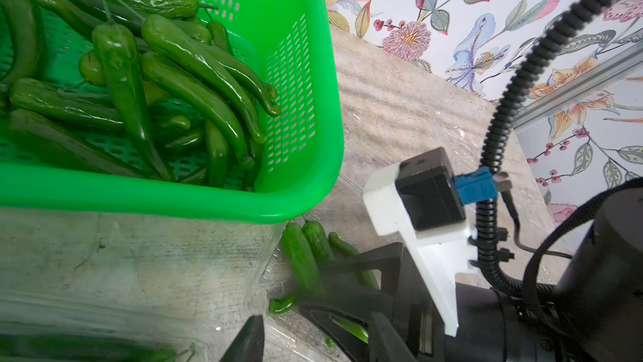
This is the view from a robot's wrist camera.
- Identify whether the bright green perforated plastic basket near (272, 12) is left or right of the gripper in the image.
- left
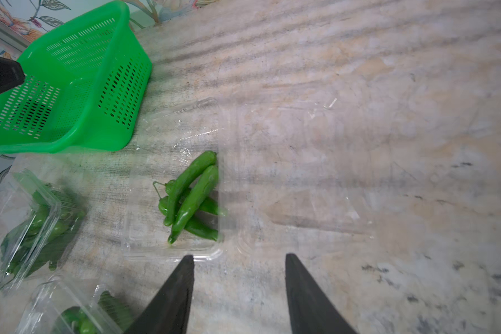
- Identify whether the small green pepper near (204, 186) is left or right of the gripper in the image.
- left
